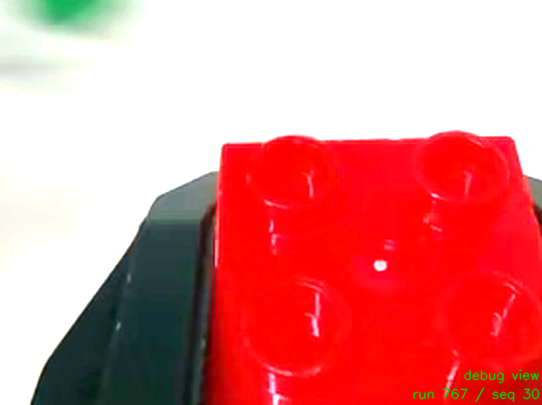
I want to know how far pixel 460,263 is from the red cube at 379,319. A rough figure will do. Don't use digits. one centimetre
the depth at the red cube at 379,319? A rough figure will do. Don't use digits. seven centimetres
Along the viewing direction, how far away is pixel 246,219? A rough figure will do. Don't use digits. seven centimetres
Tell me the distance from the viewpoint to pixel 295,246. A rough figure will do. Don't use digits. seven centimetres
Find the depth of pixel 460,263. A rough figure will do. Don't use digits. seven centimetres
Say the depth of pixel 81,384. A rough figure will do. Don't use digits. six centimetres
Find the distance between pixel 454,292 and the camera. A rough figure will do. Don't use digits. six centimetres
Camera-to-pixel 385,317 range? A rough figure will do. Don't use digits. seven centimetres
